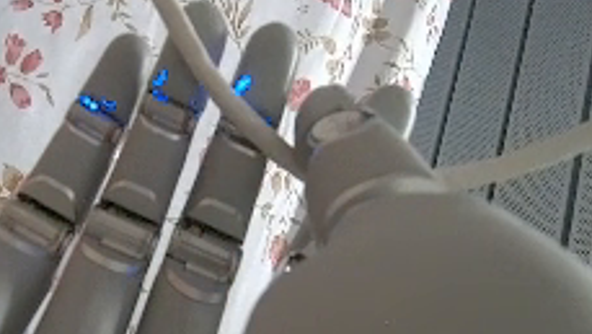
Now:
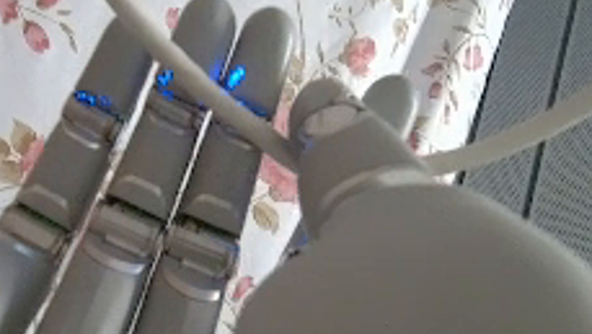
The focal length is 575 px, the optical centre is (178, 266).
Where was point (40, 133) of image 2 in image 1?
[25, 173]
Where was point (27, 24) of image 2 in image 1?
[13, 86]
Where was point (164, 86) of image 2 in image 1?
moved
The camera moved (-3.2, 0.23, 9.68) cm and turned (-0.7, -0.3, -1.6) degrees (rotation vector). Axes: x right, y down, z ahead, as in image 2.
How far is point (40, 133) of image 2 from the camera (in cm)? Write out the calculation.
In image 1: (25, 173)
Lens distortion: small, but non-square pixels can throw off triangulation
Depth by eye ≈ 41.3 cm
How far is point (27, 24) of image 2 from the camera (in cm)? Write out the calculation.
In image 1: (13, 86)
Lens distortion: small, but non-square pixels can throw off triangulation
Depth by eye ≈ 40.6 cm
